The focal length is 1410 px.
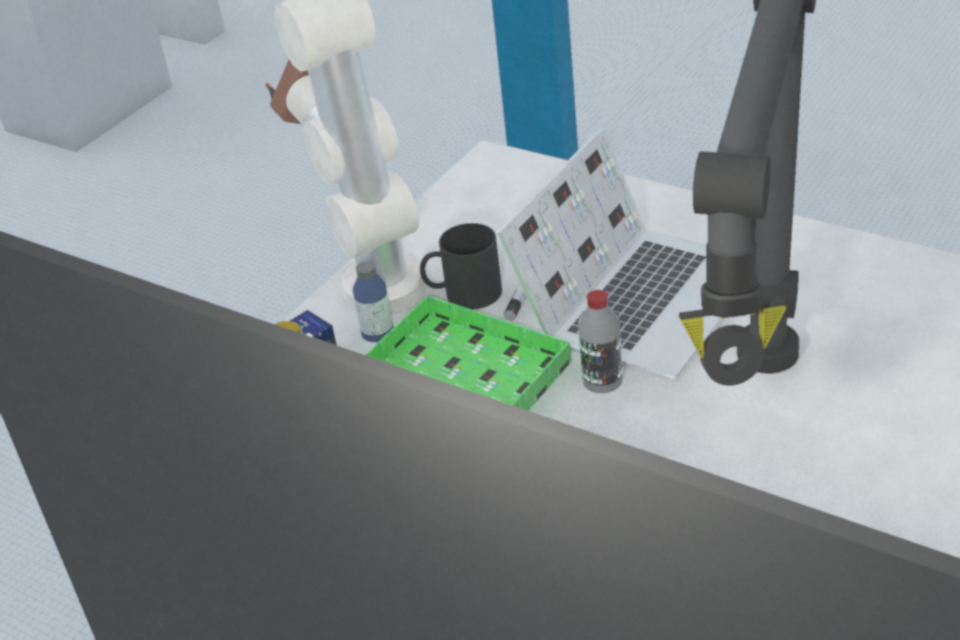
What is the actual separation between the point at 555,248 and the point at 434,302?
0.213 metres

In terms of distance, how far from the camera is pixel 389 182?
2.196 metres

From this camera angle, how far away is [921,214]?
362.0 cm

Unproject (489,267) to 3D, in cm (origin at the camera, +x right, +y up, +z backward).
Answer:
(1.5, 8.3, -222.2)

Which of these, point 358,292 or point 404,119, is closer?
point 358,292

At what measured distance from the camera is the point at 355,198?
2171 millimetres

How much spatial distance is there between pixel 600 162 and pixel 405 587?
3.153 feet

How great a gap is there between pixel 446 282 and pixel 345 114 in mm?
326

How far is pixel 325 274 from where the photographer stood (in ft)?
12.083

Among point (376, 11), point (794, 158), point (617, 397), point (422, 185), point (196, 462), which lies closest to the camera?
point (196, 462)

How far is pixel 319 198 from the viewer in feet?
13.049

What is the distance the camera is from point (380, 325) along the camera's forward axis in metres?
2.199

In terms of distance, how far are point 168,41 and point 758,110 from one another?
3.635 m

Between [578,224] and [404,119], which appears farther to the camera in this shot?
[404,119]

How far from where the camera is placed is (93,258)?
12.649 ft

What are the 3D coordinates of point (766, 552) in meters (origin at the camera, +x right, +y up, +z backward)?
(0.238, -0.193, -1.173)

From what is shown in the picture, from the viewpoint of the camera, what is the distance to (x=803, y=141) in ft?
12.963
